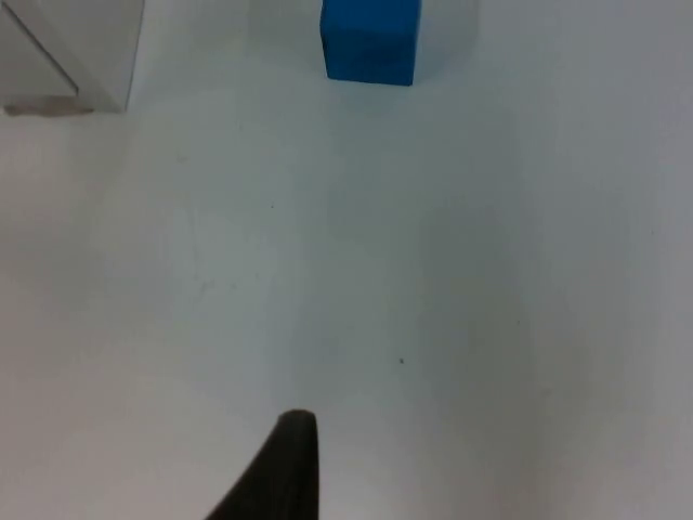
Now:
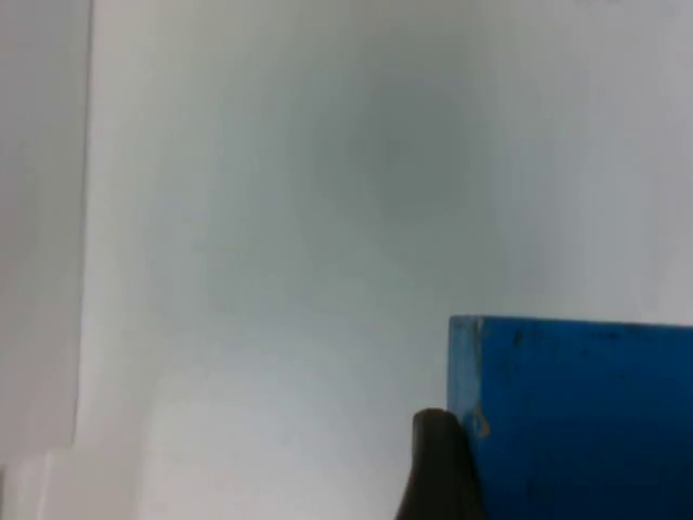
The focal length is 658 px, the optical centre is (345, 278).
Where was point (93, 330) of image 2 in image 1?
[147, 38]
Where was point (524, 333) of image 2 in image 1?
moved
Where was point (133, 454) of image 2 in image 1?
[168, 119]
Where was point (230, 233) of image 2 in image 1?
out of view
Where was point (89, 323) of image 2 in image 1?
[145, 33]
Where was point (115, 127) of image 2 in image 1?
out of view
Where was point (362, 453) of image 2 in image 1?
[331, 125]
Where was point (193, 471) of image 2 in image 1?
[209, 132]
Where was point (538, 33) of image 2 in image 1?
out of view
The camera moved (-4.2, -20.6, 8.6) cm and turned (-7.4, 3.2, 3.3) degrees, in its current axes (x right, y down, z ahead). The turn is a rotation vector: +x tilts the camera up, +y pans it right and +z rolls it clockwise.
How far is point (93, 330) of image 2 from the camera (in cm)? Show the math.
Same point in image 1: (147, 38)
Lens distortion: small
With the camera's turn undone = (147, 38) rotated by (7.4, -3.2, -3.3) degrees = (76, -55)
Parallax in y = -55 - 330 = -385 px
Pixels from centre = -55 - 278 = -333 px
Depth = (focal length * move down - pixels from centre * move ahead) / parallax = (658 * (-20.6) - (-333) * 8.6) / (-385) = (-13554.8 - (-2863.8)) / (-385) = -10691 / (-385) = 27.8 cm
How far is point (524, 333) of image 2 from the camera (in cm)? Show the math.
Same point in image 1: it moved, so can't triangulate
Depth by eye ~ 10.1 cm
